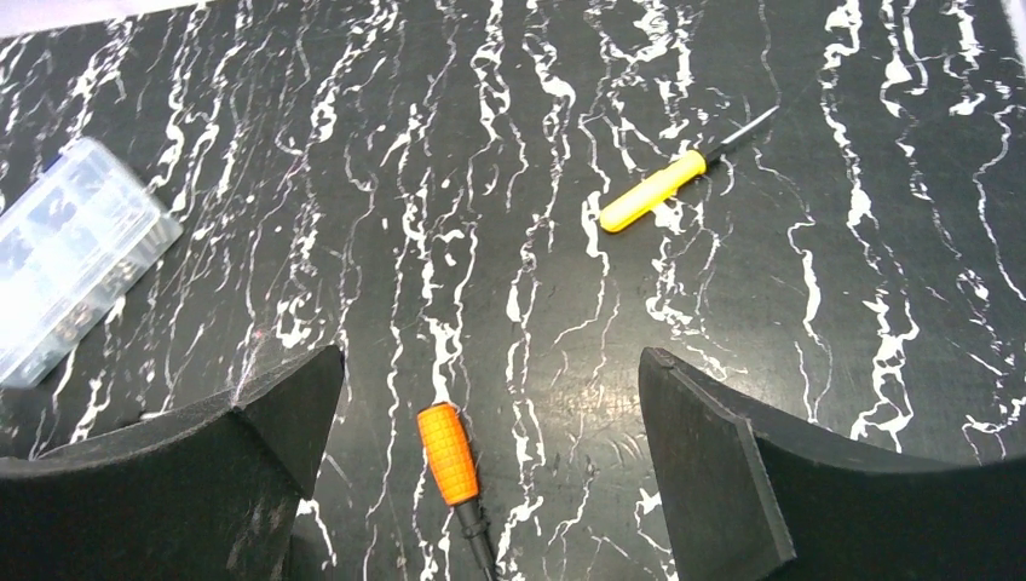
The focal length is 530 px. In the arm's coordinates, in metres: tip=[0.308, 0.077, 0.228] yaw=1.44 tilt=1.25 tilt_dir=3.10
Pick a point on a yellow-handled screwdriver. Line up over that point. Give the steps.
Yellow-handled screwdriver: at (661, 184)
Going straight down, the gripper lands at: (583, 434)
Offset right in the image ≈ 0.066 m
Offset up in the image ≈ 0.166 m
Image right, in the arm's axes = (cos(yaw), sin(yaw)) = (cos(1.44), sin(1.44)) = (0.130, 0.991)
Image up, in the arm's axes = (-sin(yaw), cos(yaw)) = (-0.991, 0.130)
Move = offset right × image right + offset up × image up = 0.066 × (0.130, 0.991) + 0.166 × (-0.991, 0.130) = (-0.156, 0.087) m
Goal = tip + move = (0.308, 0.077) + (-0.156, 0.087) = (0.152, 0.164) m
Distance to move = √((-0.156)² + 0.087²) = 0.179 m
Lined up already (within 0.02 m)? 0.179 ≥ 0.02, so no
